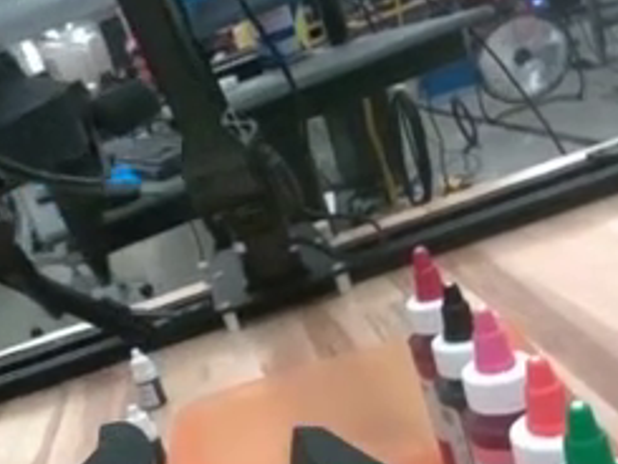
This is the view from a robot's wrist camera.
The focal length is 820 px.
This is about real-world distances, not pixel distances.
The distance of the point at column 503, row 152 from the point at column 578, row 34 is about 125 cm.
The distance of the point at column 437, row 427 from the point at column 192, row 435 is about 21 cm.
The distance of the point at column 525, row 303 from the point at column 276, row 351 is about 19 cm.
From the lens, the point at column 525, row 334 is about 58 cm away.
Looking through the camera, the point at column 437, row 427 is about 43 cm away.
